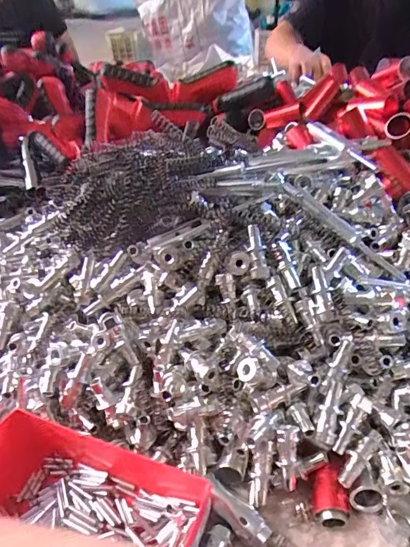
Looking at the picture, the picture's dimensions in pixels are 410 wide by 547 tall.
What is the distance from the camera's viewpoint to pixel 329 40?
1.304m

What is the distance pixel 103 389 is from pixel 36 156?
0.531 meters

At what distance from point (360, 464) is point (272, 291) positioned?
16.6 cm

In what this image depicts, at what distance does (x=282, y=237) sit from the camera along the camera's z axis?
0.413 meters

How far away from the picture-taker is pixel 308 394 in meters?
0.375

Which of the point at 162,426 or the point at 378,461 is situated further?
the point at 162,426

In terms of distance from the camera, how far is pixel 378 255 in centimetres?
41.5

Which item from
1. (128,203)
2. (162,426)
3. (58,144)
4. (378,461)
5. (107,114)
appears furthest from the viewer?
(58,144)

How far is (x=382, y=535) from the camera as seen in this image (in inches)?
12.58

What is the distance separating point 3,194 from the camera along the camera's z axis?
74.2 centimetres

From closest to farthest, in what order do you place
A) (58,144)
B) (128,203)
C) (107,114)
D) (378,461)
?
(378,461) < (128,203) < (107,114) < (58,144)

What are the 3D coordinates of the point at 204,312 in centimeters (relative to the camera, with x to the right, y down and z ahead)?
(0.0, 3.8, 39.7)

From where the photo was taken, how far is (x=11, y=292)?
1.573 feet

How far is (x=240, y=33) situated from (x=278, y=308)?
137.3 cm

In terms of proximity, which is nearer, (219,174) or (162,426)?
(162,426)

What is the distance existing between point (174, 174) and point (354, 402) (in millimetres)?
281

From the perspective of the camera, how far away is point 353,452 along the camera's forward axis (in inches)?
12.98

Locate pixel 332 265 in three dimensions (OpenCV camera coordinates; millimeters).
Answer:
(121, -7, 390)

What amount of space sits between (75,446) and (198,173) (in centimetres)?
30.2

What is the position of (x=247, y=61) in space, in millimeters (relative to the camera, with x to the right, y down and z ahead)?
(126, -629, 1275)

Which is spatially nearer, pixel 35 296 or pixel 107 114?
pixel 35 296

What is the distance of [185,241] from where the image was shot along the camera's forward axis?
0.418 m

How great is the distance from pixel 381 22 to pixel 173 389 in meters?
1.303
